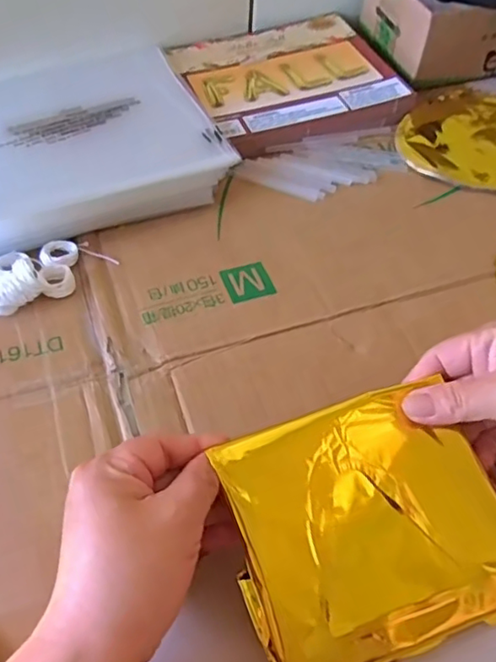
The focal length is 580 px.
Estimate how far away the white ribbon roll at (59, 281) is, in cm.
42.9
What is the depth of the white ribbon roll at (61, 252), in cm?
44.4
